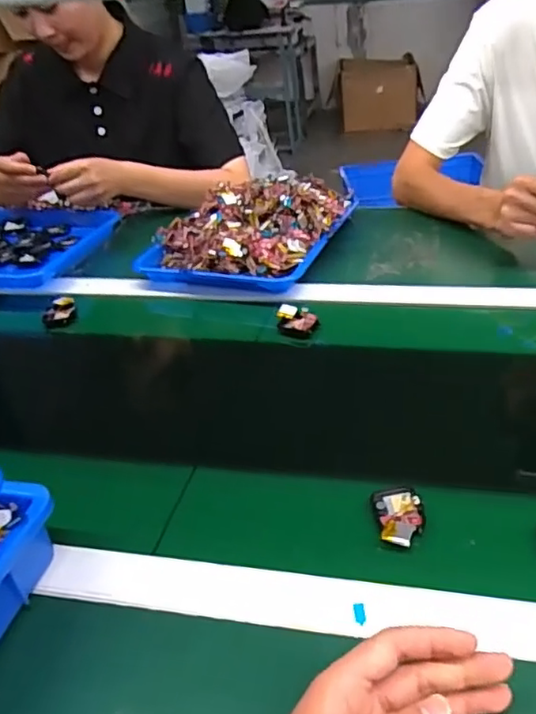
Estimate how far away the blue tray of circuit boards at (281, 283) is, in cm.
89.4
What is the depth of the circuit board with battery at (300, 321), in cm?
71.9
